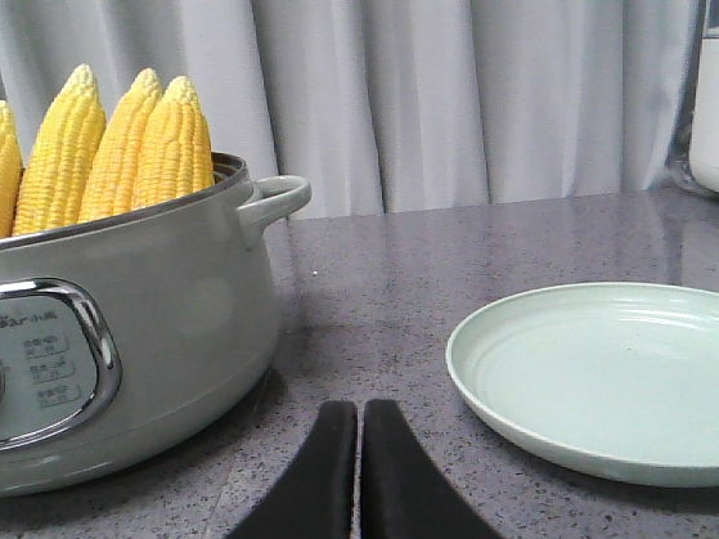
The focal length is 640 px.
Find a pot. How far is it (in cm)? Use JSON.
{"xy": [108, 335], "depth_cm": 28.2}
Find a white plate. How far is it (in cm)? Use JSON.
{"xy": [632, 382], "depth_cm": 35.1}
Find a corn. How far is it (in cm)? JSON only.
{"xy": [68, 138], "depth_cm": 42.5}
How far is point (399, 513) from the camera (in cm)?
7.9
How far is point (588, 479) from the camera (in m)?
0.289
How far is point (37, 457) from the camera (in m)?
0.286
